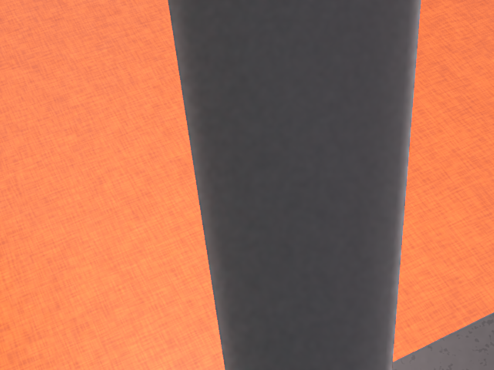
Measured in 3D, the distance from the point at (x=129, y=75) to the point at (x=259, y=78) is 183cm.
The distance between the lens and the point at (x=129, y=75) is 203cm.
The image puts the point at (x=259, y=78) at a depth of 24cm.
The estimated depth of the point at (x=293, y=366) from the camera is 34cm.
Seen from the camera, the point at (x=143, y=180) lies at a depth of 182cm.
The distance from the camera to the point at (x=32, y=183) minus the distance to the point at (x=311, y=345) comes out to 149cm.
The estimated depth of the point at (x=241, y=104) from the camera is 25cm.
